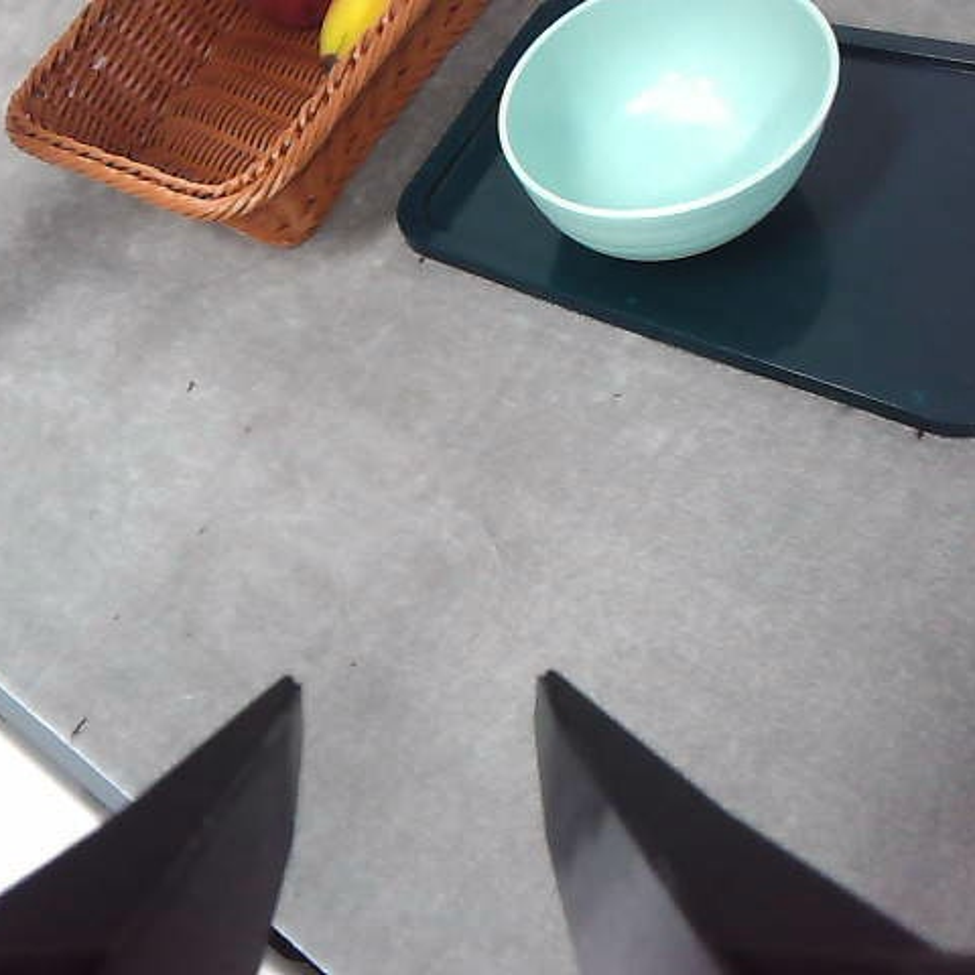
Prompt: Rotating the image by a half turn, which half holds the tray located at <888, 293>, left or right?
[A] right
[B] left
Response: B

Prompt: If this picture were projected onto a screen, which side would the bowl located at <663, 120> be on for the audience in front: right or left?
[A] right
[B] left
Response: A

Prompt: Turning the photo upside down by flipping it top to bottom, on which side would the tray located at <888, 293> appear, left or right?
[A] right
[B] left
Response: A

